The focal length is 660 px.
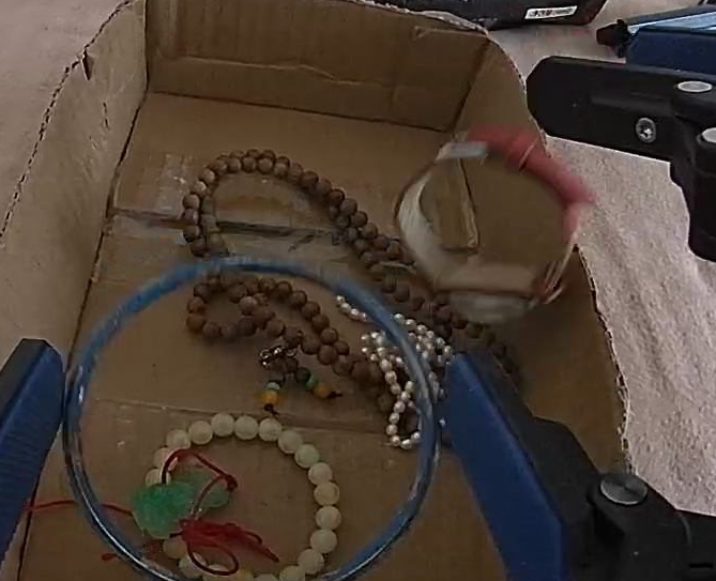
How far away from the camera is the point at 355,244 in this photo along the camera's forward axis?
0.861 feet

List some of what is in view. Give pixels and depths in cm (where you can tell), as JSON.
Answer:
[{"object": "shallow cardboard box", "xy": [75, 194], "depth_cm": 21.8}, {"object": "small pearl strand", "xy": [401, 376]}, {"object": "green charm", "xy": [164, 507], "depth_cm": 18.4}, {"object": "blue bangle", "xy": [96, 493]}, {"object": "brown bead necklace", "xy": [246, 247]}]

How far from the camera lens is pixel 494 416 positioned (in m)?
0.099

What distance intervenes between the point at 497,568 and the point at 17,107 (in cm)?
28.5

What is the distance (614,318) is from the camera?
28.2 cm

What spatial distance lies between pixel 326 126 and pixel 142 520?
0.199 m

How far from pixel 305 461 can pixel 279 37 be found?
18.5 centimetres

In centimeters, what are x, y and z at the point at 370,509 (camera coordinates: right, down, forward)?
(0.6, 7.1, 20.6)

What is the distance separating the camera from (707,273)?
12.31 inches

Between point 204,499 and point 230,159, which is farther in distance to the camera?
point 230,159

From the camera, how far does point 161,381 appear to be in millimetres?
217

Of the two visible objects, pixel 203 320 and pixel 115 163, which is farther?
pixel 115 163

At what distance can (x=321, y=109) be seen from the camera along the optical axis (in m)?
0.307

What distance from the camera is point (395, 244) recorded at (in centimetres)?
26.7

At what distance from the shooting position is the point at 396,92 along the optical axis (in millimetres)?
304

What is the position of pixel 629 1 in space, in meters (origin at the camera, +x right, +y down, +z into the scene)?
(0.230, -0.221, 0.467)

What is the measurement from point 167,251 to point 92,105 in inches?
2.53

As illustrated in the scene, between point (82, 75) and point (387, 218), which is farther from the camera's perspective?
point (387, 218)
